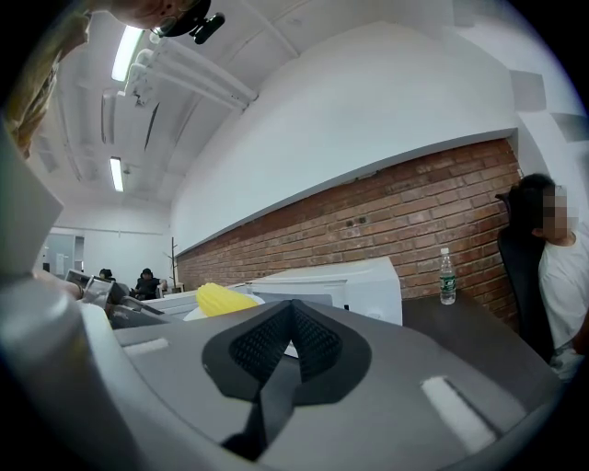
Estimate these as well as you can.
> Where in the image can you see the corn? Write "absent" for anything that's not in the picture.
[221, 297]
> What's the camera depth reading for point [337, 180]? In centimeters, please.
68.9 centimeters
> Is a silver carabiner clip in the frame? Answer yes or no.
No
